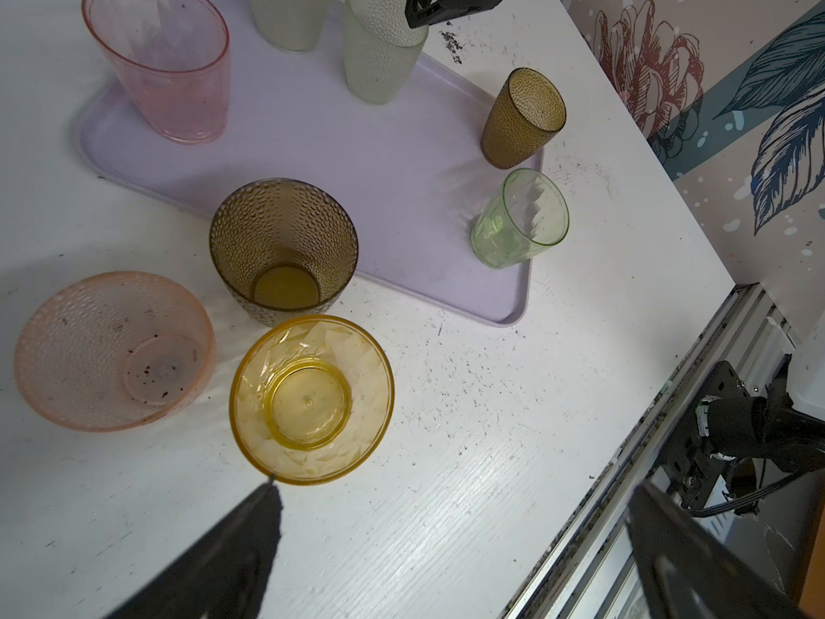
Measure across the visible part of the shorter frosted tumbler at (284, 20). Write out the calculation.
Real size ≈ 6.2 cm
Opposite edges: (255, 20), (324, 20)
Size in pixels = 324 - 255 = 69 px
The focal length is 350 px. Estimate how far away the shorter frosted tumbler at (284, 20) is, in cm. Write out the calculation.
Depth = focal length * real size / size in pixels = 350 * 6.2 / 69 = 31.4 cm
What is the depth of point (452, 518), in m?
0.291
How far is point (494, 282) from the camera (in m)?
0.373
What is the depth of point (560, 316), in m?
0.401
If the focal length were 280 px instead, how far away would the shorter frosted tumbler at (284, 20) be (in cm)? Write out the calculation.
Depth = focal length * real size / size in pixels = 280 * 6.2 / 69 = 25.2 cm
